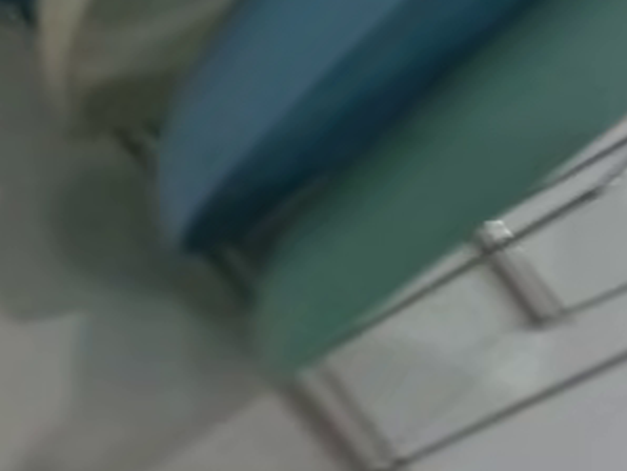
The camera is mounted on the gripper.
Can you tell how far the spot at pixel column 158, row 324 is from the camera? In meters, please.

0.35 m or so.

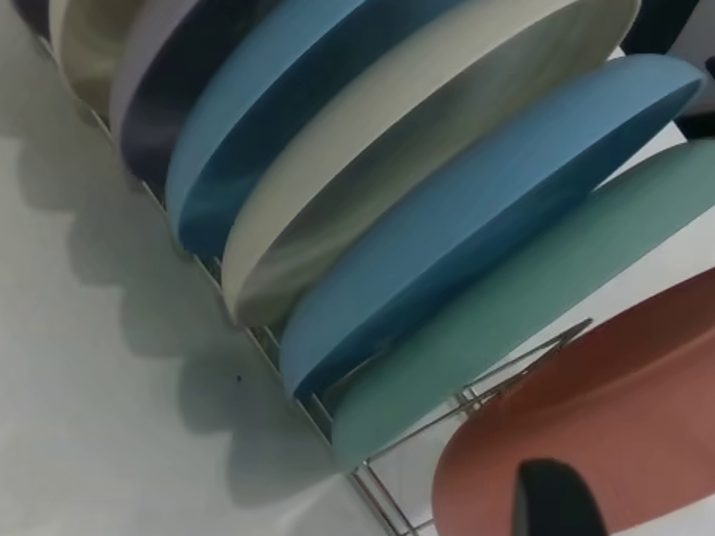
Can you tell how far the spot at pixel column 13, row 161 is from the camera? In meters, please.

0.44 m or so.

